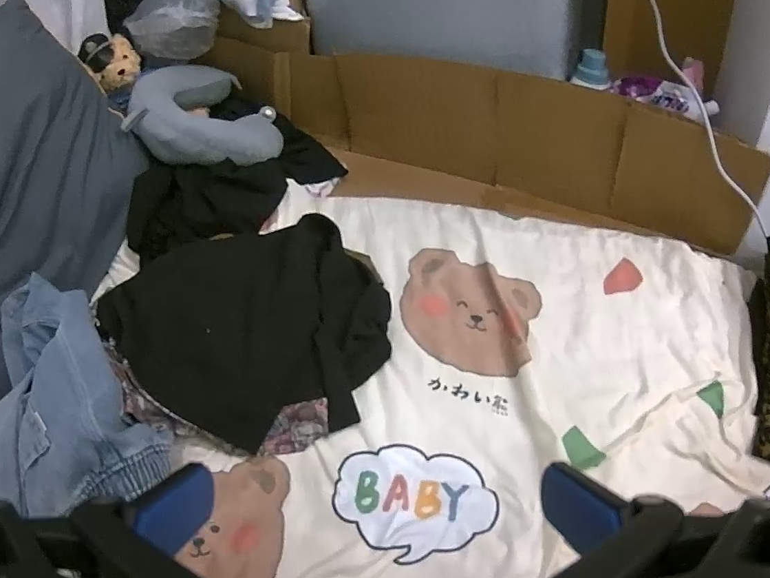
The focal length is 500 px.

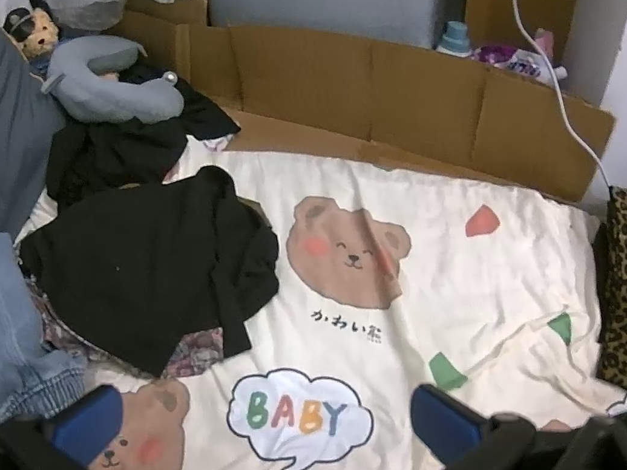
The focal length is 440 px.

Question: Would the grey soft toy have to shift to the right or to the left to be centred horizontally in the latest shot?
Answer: right

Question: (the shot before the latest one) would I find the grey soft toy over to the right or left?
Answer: left

